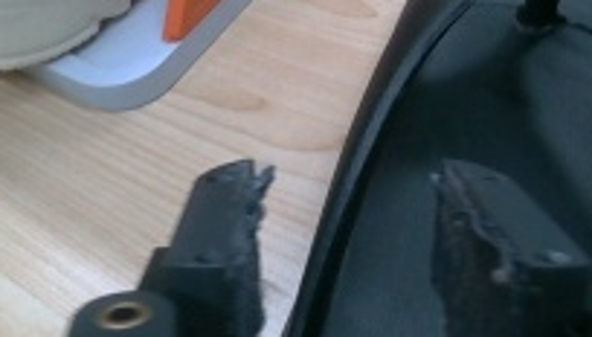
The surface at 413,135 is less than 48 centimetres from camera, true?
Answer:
Yes.
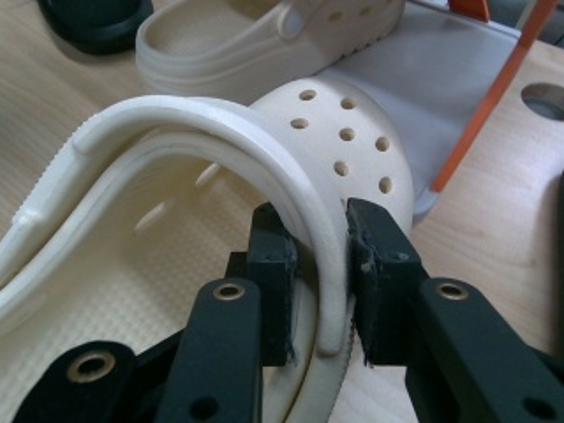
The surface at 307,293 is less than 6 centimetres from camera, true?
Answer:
No.
